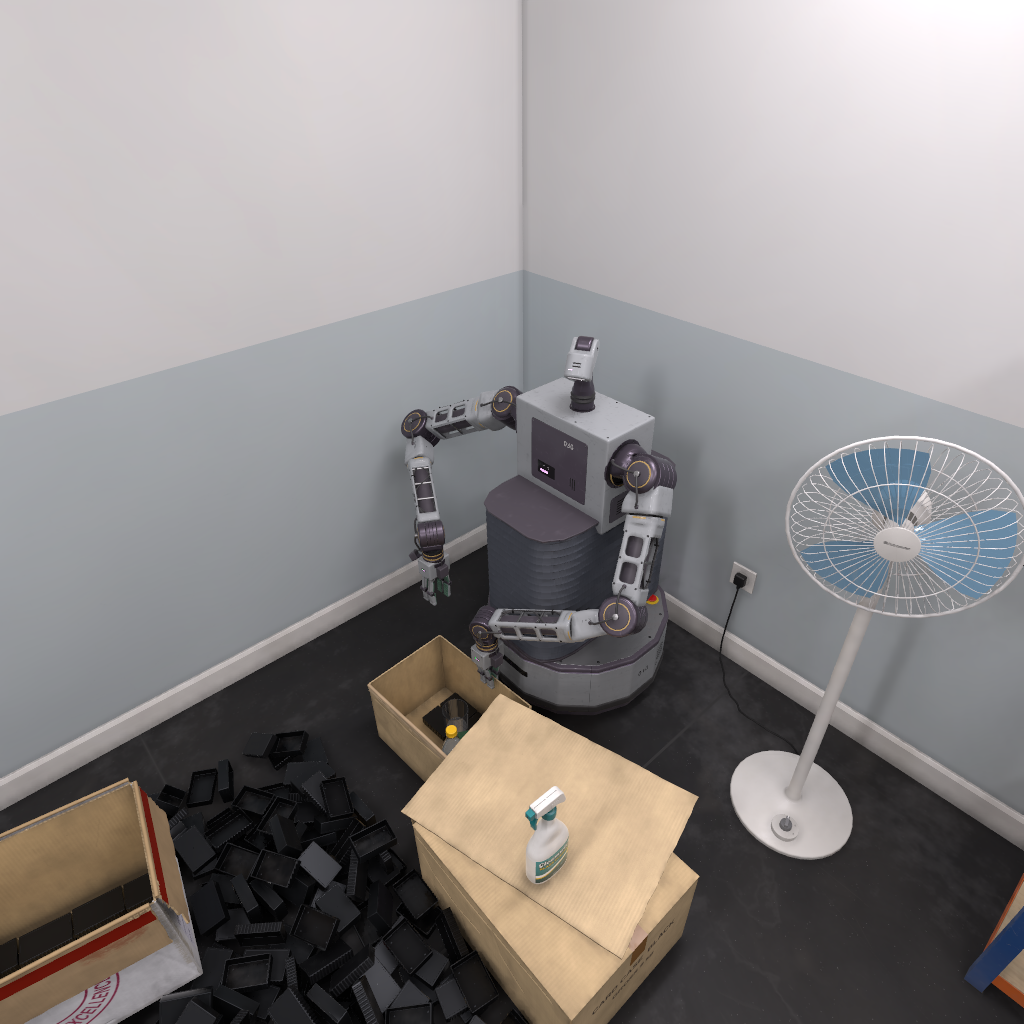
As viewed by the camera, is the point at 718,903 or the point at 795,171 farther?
the point at 718,903

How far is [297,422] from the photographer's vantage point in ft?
6.805

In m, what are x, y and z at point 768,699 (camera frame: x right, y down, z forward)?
(0.837, 0.612, 2.243)

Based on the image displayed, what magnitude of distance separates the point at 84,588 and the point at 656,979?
5.743ft

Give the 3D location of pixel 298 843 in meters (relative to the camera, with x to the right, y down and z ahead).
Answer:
(-0.546, 0.848, 1.758)

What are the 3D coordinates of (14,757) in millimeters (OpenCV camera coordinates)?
(-1399, 690, 1932)

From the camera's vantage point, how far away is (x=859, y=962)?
1.619 metres

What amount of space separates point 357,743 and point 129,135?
169.7cm

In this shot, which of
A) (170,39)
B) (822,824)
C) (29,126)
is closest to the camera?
(29,126)

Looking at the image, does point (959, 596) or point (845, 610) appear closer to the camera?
point (959, 596)

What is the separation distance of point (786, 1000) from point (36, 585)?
2.074 metres

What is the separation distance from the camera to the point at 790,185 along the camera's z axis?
5.289 feet

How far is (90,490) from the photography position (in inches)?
69.20

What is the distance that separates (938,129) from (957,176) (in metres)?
0.099

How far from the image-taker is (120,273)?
62.72 inches

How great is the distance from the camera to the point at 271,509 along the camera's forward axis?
2146mm

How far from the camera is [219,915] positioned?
5.415ft

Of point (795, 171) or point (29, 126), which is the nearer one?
point (29, 126)

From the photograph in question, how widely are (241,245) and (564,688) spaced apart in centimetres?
151.5

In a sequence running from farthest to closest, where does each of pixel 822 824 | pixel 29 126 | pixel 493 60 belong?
1. pixel 493 60
2. pixel 822 824
3. pixel 29 126

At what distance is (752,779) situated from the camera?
1.982 m

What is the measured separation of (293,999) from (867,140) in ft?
7.250

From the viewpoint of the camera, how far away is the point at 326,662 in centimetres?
239.7
